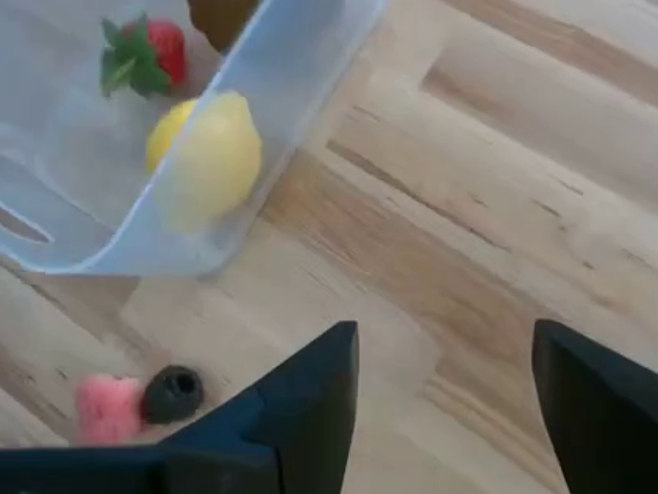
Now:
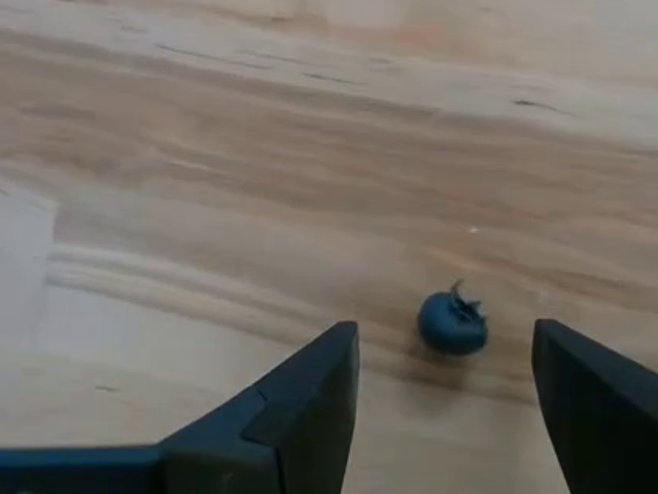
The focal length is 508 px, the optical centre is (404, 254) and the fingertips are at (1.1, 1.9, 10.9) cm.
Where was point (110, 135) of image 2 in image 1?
[486, 325]
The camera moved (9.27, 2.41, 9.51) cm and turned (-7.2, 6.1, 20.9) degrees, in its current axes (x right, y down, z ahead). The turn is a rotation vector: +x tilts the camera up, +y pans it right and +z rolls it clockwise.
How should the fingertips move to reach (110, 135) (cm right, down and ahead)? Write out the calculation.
Same point in image 1: (486, 325)
Lens distortion: small
With the camera's turn undone = (486, 325) rotated by (7.2, -6.1, -20.9) degrees = (440, 238)
Disparity in x = 440 - 110 = 330 px
Pixels from centre = 440 - 404 = 36 px
Depth = (focal length * move right - pixels from centre * move ahead) / disparity = (508 * 9.27 - 36 * 9.51) / 330 = (4709.16 - 342.36) / 330 = 4366.8 / 330 = 13.2 cm
Right of the camera = (x - centre x) * depth / focal length = (110 - 404) * 13.2 / 508 = -7.6 cm
Down from the camera = (y - centre y) * depth / focal length = (135 - 254) * 13.2 / 508 = -3.1 cm
From the fingertips = (right, down, depth) - fingertips = (-7.6, -3.1, 13.2) - (1.1, 1.9, 10.9) = (-8.7, -5.0, 2.3) cm
Between the fingers? no
